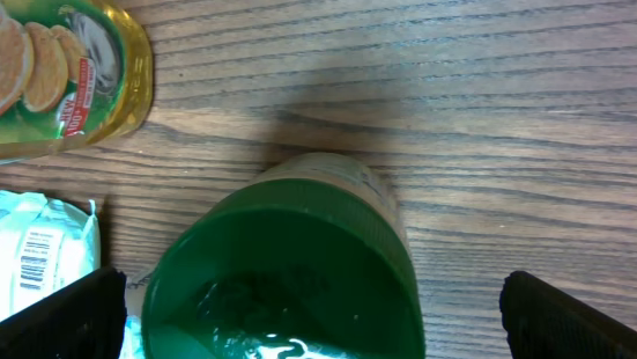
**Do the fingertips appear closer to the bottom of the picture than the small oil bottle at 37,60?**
yes

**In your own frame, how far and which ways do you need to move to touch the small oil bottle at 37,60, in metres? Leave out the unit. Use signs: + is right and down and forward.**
[-0.083, -0.050, 0.036]

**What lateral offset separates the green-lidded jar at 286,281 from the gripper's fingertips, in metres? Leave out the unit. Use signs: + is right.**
-0.008

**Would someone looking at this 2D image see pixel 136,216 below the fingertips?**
no

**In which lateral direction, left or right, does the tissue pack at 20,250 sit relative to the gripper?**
left

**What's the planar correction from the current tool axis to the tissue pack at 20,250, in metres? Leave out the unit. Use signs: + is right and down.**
[-0.129, 0.033]

